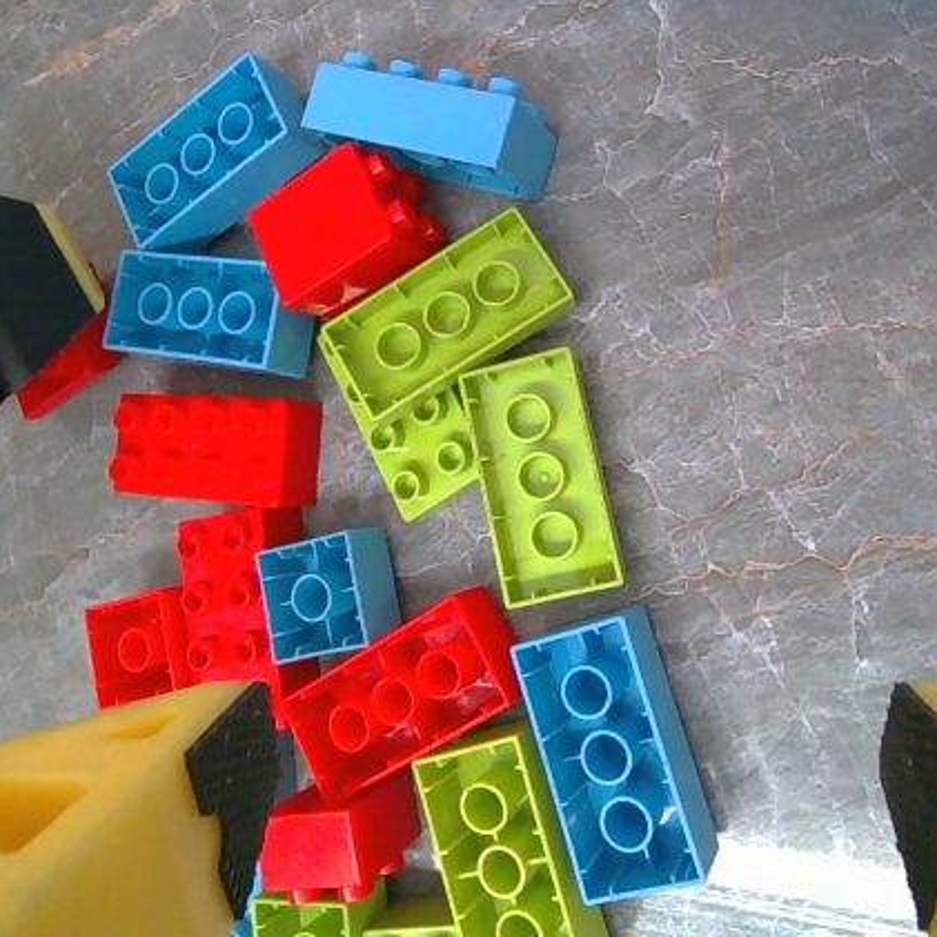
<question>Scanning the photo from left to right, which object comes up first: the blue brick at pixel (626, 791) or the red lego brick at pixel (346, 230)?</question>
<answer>the red lego brick</answer>
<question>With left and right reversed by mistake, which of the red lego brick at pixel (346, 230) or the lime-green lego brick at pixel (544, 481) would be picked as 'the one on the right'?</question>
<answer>the red lego brick</answer>
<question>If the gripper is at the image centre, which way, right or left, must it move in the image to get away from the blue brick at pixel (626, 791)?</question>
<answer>left</answer>
